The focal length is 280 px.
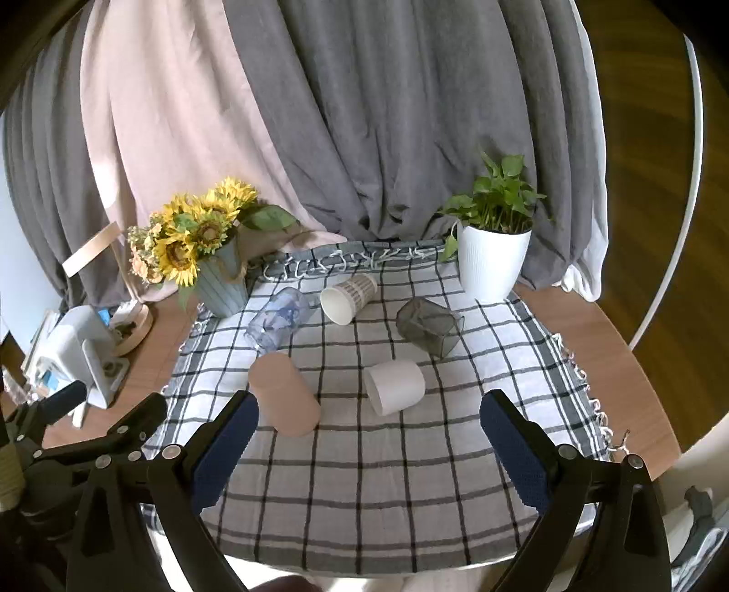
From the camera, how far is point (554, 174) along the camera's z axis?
1.245 ft

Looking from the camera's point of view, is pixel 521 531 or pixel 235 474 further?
pixel 235 474

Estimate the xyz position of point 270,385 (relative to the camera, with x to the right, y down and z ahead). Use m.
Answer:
(-0.108, 0.080, 0.290)

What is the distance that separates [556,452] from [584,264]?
614 mm

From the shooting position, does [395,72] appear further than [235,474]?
Yes

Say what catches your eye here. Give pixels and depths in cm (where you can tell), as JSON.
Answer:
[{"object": "pink cup", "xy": [283, 394], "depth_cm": 29.6}, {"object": "dark glass", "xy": [428, 326]}, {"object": "paper cup", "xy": [349, 298], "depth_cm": 47.2}, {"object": "white cup", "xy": [394, 385], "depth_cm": 33.0}, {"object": "clear glass jar", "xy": [279, 319]}]

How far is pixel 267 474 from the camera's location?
0.303m

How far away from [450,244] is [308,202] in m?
0.375

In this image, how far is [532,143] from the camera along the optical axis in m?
0.389

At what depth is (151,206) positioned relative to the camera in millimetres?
487

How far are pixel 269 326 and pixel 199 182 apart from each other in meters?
0.397

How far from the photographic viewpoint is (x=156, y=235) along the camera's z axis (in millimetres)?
359

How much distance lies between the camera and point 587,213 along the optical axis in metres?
0.395

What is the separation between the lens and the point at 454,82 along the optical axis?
38.1cm

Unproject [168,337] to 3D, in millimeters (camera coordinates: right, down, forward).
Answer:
(-467, 59, 536)

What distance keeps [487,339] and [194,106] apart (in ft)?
2.445

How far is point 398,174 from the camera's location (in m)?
0.493

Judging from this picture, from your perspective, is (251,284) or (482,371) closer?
(482,371)
